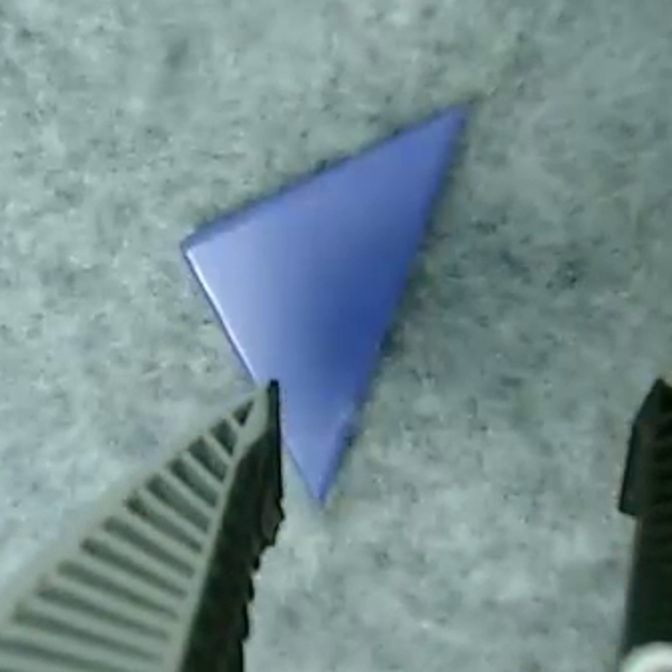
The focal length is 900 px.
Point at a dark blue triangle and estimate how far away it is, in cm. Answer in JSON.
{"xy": [299, 271], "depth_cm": 14.0}
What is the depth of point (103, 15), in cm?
13.9
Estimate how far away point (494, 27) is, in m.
0.141
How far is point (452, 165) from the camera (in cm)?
14.5
